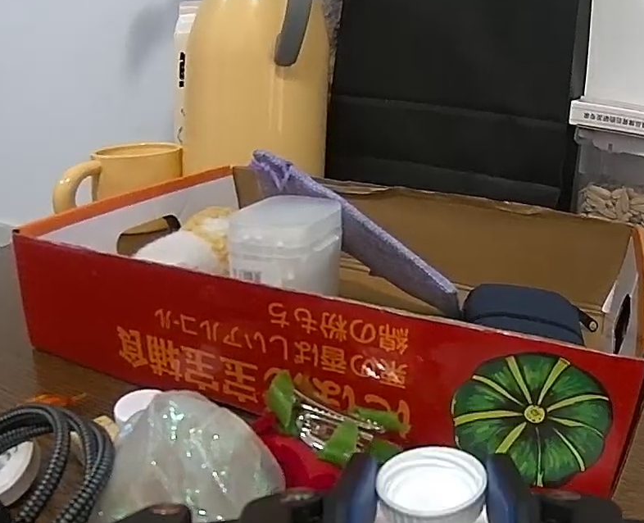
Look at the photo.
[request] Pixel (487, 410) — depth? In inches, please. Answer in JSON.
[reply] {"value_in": 8.4}
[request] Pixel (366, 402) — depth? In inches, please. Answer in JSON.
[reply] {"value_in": 9.4}
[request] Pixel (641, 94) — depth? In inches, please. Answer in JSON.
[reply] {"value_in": 23.0}
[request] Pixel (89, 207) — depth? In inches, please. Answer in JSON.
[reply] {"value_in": 14.8}
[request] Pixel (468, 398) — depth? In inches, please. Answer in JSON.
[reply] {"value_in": 8.5}
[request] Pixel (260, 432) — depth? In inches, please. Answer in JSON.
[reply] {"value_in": 8.2}
